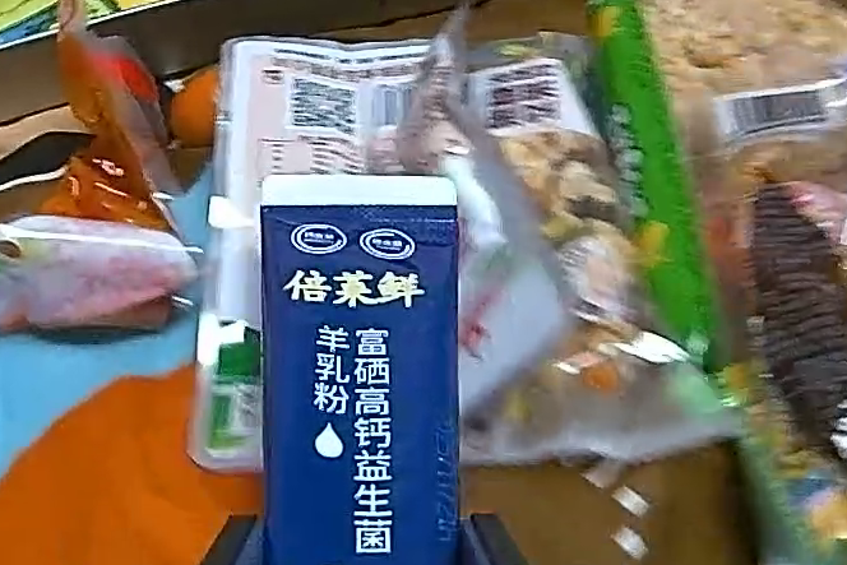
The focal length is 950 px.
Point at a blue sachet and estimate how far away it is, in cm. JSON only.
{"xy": [357, 397], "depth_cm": 13.4}
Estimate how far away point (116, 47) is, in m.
0.288
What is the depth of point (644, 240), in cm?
23.0
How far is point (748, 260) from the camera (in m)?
0.216
